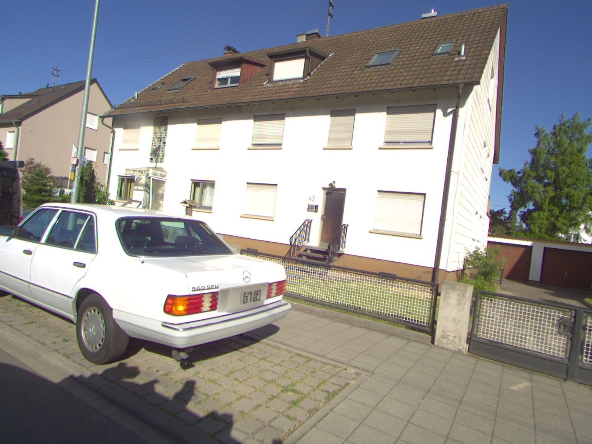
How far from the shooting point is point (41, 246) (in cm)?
422

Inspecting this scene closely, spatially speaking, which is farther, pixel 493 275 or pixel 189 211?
pixel 189 211

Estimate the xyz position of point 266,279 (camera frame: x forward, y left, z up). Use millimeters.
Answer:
(3803, 305, -578)

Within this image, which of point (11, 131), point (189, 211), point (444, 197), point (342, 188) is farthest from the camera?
point (11, 131)

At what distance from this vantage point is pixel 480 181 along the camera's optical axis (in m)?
14.3

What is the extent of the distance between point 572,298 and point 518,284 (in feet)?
15.9

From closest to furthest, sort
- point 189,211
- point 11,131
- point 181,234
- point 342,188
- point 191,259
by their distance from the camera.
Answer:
1. point 191,259
2. point 181,234
3. point 342,188
4. point 189,211
5. point 11,131

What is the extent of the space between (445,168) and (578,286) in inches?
630

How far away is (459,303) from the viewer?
504cm

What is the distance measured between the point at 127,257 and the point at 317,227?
9997 mm

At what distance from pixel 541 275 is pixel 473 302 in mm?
20652

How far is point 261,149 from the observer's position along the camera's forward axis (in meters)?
14.7

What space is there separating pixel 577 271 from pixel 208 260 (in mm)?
24206

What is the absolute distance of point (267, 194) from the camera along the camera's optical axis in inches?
572

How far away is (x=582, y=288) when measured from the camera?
67.6ft

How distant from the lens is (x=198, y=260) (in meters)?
3.69

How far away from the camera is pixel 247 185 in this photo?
1507cm

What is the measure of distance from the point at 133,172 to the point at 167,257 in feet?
55.7

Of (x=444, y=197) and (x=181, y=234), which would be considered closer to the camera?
(x=181, y=234)

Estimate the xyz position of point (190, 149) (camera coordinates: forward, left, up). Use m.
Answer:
(16.91, 4.86, 3.21)

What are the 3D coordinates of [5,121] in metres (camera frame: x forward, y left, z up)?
(27.06, 21.26, 7.08)

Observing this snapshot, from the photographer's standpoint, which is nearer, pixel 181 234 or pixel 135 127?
pixel 181 234

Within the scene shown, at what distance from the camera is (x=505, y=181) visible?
37.9 metres
